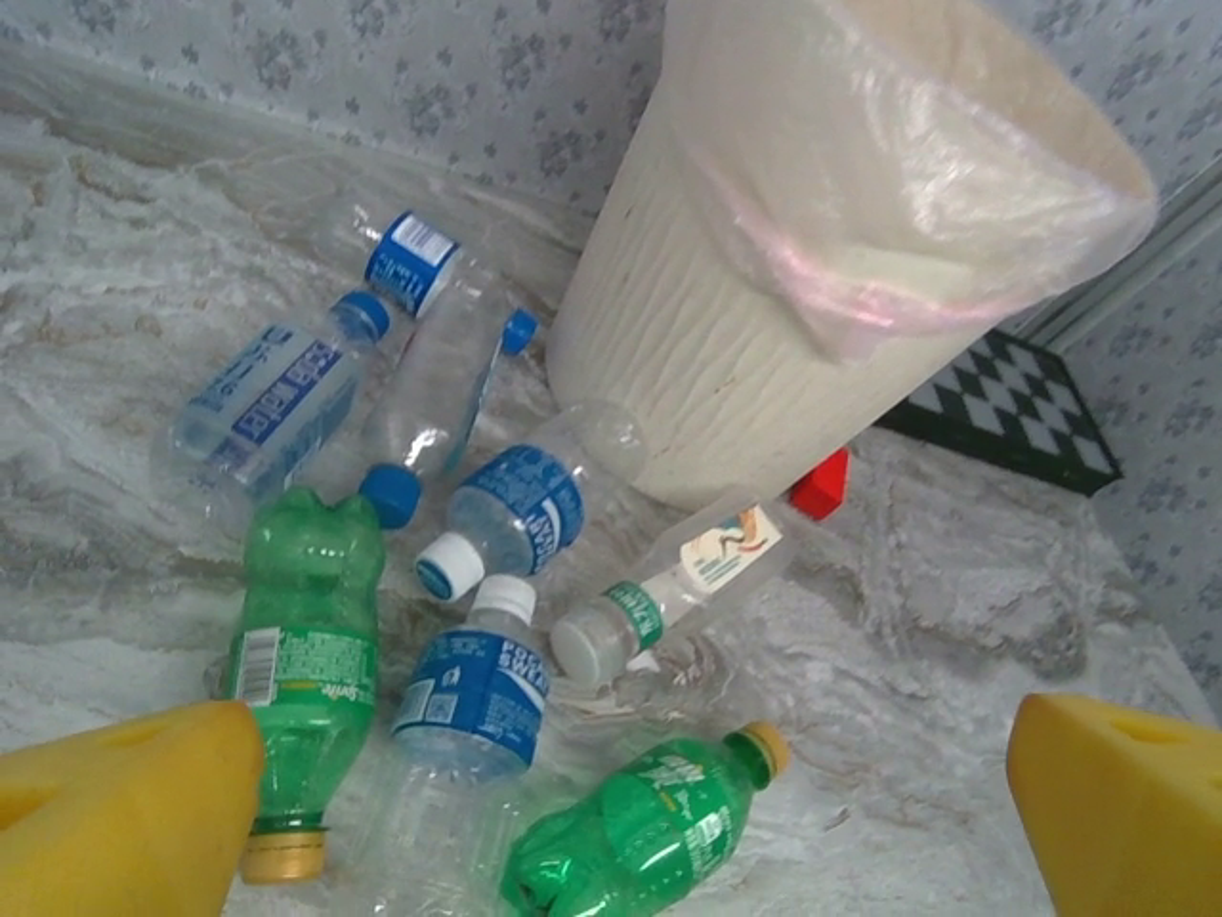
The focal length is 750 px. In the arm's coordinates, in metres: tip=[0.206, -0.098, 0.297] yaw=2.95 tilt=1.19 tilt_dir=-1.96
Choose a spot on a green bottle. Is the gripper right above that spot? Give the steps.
Green bottle: pixel (302, 658)
Where the gripper would land: below the picture
Error right in the picture ~ -0.037 m
Error up in the picture ~ 0.098 m
Picture right, in the arm's axes = (cos(yaw), sin(yaw)) = (cos(2.95), sin(2.95)) = (-0.982, 0.190)
Picture up, in the arm's axes = (-sin(yaw), cos(yaw)) = (-0.190, -0.982)
Move = error right * picture right + error up * picture up = -0.037 * (-0.982, 0.190) + 0.098 * (-0.190, -0.982) = (0.018, -0.103) m
Goal = tip + move = (0.206, -0.098) + (0.018, -0.103) = (0.224, -0.201) m
Length of the move = sqrt(0.018**2 + (-0.103)**2) = 0.105 m
Lined up (within 0.02 m)? 0.105 >= 0.02, so no
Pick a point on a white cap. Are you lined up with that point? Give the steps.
White cap: pixel (447, 564)
Where the gripper would land: below the picture
Error right in the picture ~ 0.016 m
Error up in the picture ~ 0.165 m
Picture right, in the arm's axes = (cos(yaw), sin(yaw)) = (cos(2.95), sin(2.95)) = (-0.982, 0.190)
Picture up, in the arm's axes = (-sin(yaw), cos(yaw)) = (-0.190, -0.982)
Move = error right * picture right + error up * picture up = 0.016 * (-0.982, 0.190) + 0.165 * (-0.190, -0.982) = (-0.047, -0.159) m
Goal = tip + move = (0.206, -0.098) + (-0.047, -0.159) = (0.159, -0.257) m
Length of the move = sqrt((-0.047)**2 + (-0.159)**2) = 0.166 m
Lined up (within 0.02 m)? 0.166 >= 0.02, so no
